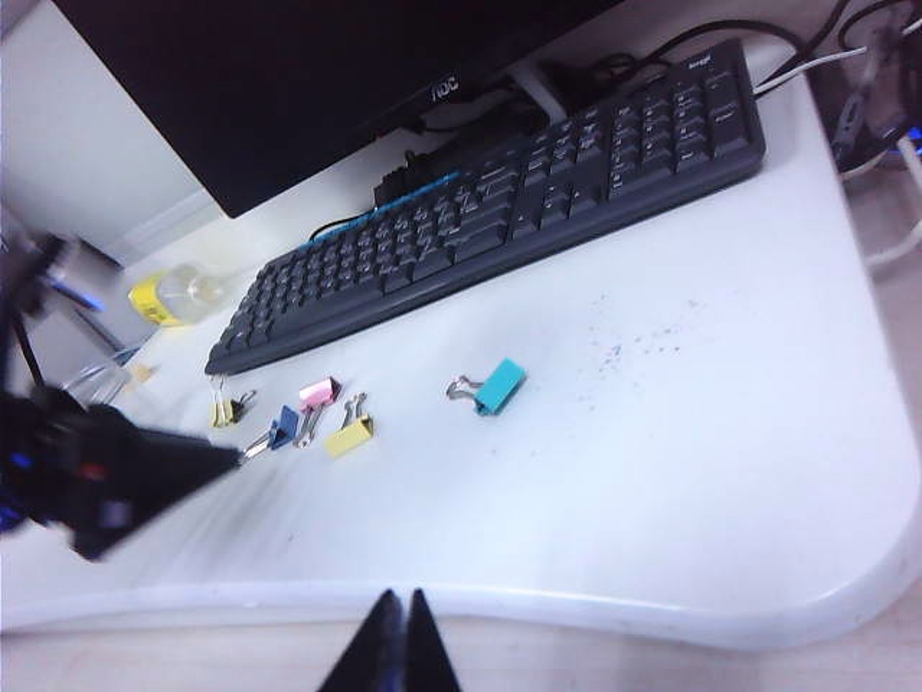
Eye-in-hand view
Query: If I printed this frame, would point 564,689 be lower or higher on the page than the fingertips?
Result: lower
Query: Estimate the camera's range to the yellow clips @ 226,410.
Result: 46.3 cm
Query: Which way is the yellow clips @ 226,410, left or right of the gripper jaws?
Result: left
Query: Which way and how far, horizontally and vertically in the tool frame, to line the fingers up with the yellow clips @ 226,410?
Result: left: 16.9 cm; down: 20.0 cm
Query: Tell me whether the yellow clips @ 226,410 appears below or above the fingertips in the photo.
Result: above
